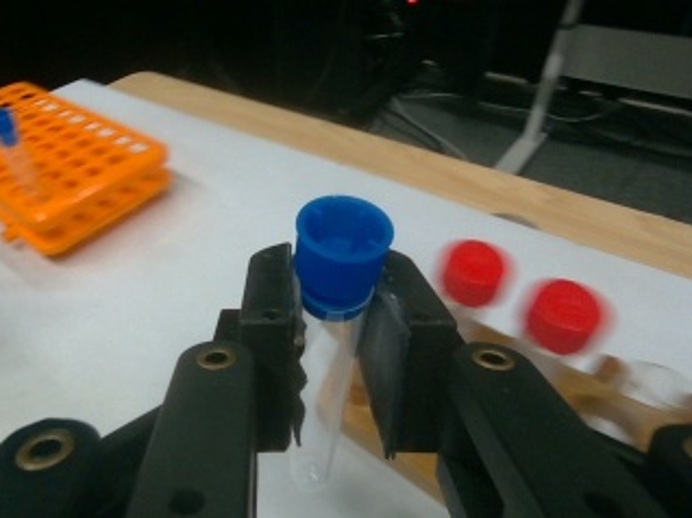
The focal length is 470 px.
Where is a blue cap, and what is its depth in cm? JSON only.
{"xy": [342, 225], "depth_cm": 8.5}
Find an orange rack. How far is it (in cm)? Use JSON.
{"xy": [96, 159], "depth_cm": 36.9}
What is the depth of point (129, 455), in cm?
6.2
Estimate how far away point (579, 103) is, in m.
1.790
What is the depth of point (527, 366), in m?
0.068
